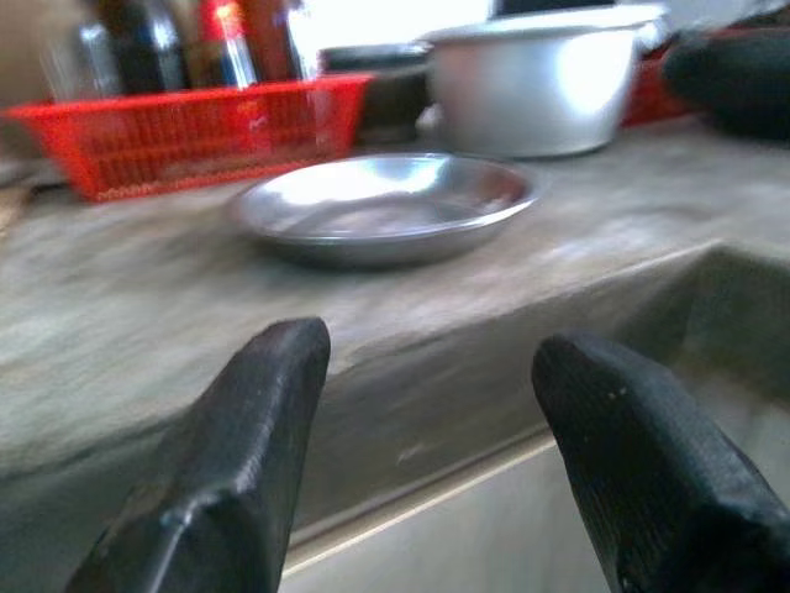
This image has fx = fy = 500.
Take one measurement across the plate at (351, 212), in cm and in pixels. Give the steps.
Physical span ~ 16.2 cm
Edges: (239, 224), (537, 194)
Apparent span = sqrt((537 - 239)**2 + (224 - 194)**2) = 300 px
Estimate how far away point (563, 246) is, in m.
0.284
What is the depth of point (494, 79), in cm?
45.7
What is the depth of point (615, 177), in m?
0.421
